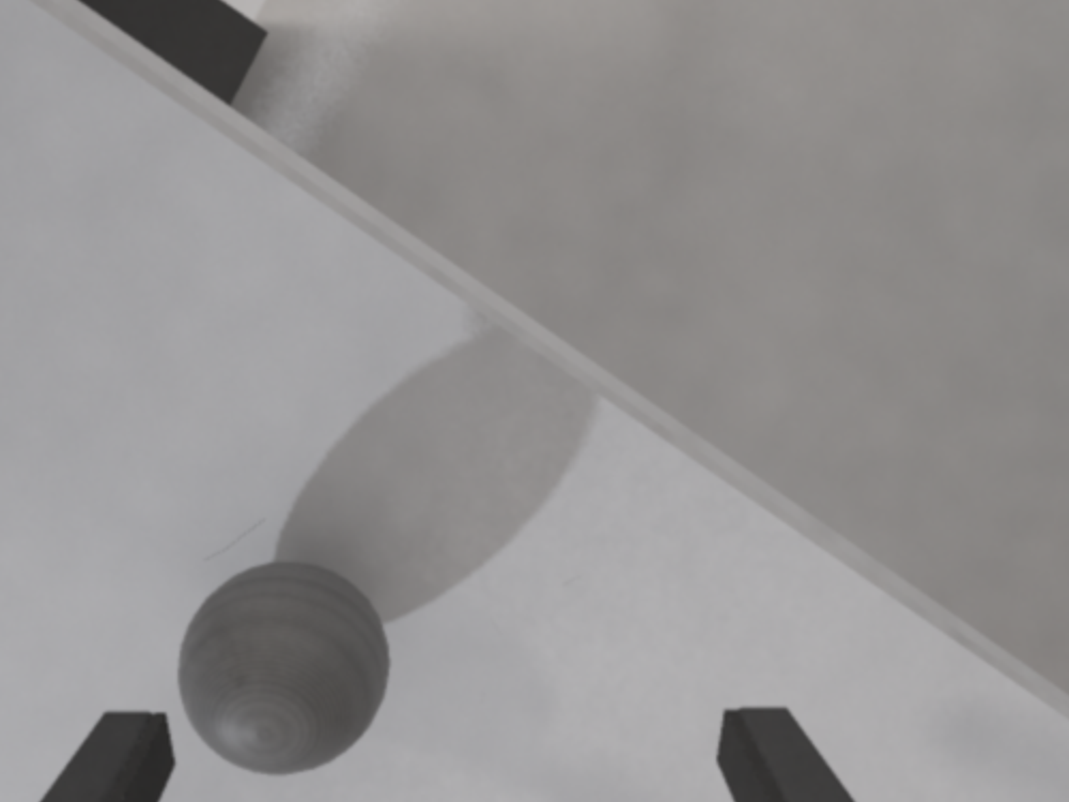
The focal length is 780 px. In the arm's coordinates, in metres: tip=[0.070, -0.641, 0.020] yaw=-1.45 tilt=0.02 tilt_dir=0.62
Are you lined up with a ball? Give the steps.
Ball: at (283, 668)
Where the gripper would land: (447, 594)
Error right in the image ≈ -0.029 m
Error up in the image ≈ 0.008 m, after correcting for the viewing angle (in raw pixels, the point is below the landing spot)
Image right, in the arm's axes = (cos(yaw), sin(yaw)) = (cos(-1.45), sin(-1.45)) = (0.121, -0.993)
Image up, in the arm's axes = (-sin(yaw), cos(yaw)) = (0.993, 0.121)
Move = error right × image right + error up × image up = -0.029 × (0.121, -0.993) + 0.008 × (0.993, 0.121) = (0.004, 0.030) m
Target = tip + move = (0.070, -0.641) + (0.004, 0.030) = (0.074, -0.611) m
Length of the move = √(0.004² + 0.030²) = 0.030 m
Lined up (within 0.02 m)? 0.030 ≥ 0.02, so no
